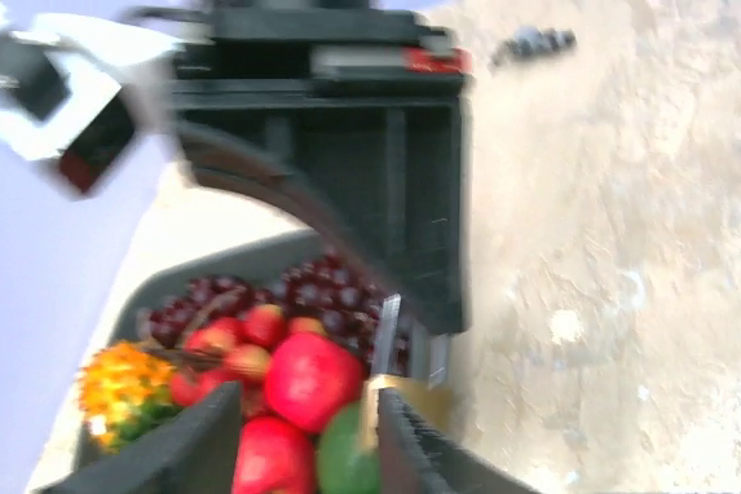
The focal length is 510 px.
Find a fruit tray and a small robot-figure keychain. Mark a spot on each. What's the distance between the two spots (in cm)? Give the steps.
Fruit tray: pixel (259, 261), depth ≈ 49.0 cm
Small robot-figure keychain: pixel (529, 44), depth ≈ 48.4 cm
Gap in the image plane ≈ 33.6 cm
Depth gap = 49.0 - 48.4 = 0.6 cm
Distance = √(gap in the image plane² + depth gap²) = √(33.6² + 0.6²) = 33.6 cm
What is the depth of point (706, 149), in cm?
36.4
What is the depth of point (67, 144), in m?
0.17
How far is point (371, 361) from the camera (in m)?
0.39
